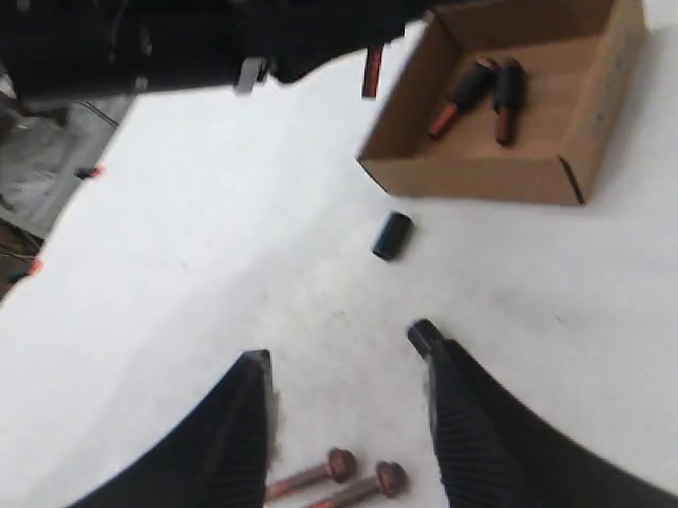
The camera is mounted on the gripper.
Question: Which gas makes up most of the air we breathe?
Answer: Nitrogen

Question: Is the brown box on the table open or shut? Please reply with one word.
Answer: Open

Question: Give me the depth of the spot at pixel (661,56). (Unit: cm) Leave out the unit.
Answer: 33.3

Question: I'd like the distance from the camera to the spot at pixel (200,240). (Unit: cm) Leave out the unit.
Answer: 50.8

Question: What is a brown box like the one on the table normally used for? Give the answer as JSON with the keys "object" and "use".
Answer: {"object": "box", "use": "holding and storing items"}

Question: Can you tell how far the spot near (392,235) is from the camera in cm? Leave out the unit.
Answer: 36.0

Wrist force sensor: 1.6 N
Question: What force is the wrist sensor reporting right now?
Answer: The wrist sensor is reporting a force of 1.6 N.

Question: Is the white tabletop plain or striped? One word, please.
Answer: Plain

